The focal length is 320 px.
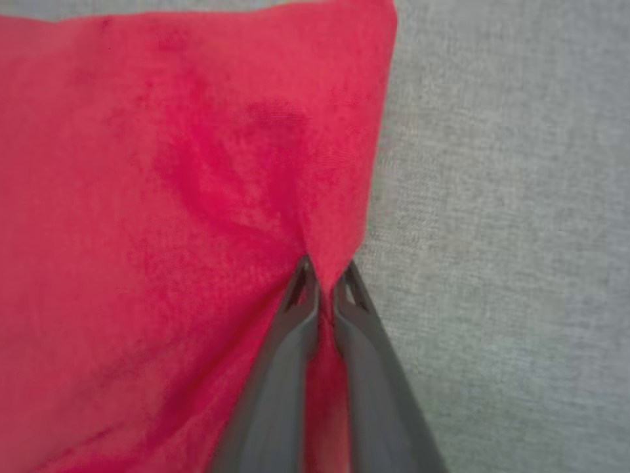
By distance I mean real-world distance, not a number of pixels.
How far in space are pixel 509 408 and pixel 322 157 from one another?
0.321 feet

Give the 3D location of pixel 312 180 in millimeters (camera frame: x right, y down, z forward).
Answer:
(-1, -17, 100)

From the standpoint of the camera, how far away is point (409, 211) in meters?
0.11

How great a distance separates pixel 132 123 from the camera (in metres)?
0.11

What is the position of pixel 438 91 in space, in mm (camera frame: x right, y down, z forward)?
(43, -50, 111)

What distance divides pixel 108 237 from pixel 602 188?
166mm

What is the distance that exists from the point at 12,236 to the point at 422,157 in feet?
0.47

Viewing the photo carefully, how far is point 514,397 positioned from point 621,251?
0.197 feet

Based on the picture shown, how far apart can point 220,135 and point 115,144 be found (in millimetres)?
36

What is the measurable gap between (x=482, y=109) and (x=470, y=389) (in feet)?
0.30

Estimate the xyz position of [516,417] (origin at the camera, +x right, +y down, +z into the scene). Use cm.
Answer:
(6.3, 5.7, 10.0)

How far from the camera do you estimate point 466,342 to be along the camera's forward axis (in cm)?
10.3

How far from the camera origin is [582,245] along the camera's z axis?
105 mm

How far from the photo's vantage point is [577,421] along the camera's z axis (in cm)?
10.0

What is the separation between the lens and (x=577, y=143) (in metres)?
0.11

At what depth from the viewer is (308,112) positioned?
0.10 meters

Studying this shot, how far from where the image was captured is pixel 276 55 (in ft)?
0.34

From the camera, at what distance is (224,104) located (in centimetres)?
10.6
